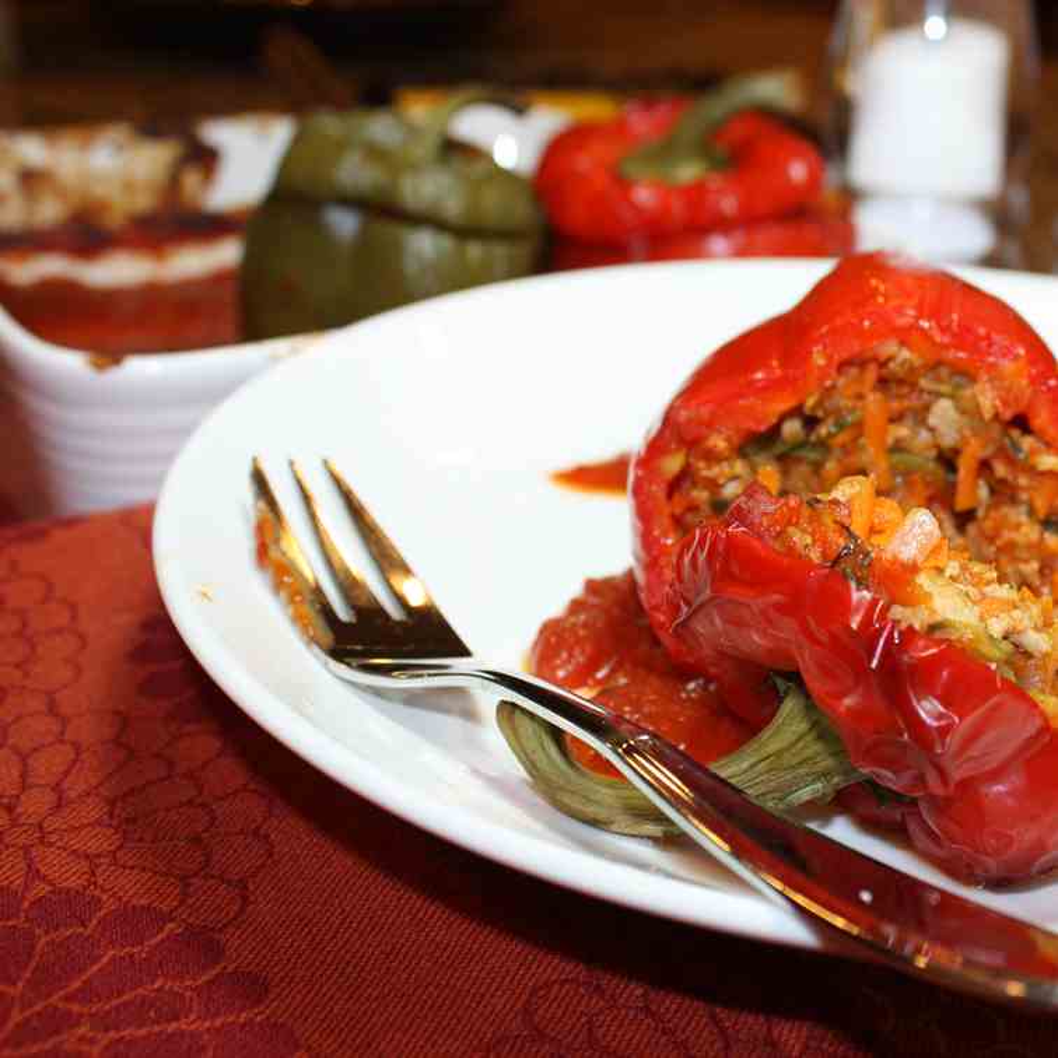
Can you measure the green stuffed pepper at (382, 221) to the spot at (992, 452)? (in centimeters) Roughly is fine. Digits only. 22
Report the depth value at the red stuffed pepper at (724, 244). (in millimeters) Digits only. 628
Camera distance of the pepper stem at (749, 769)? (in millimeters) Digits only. 366
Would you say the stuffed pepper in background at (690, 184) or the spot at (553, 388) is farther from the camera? stuffed pepper in background at (690, 184)
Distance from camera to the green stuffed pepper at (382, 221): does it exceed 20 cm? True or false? true
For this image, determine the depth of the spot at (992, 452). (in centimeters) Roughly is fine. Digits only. 41
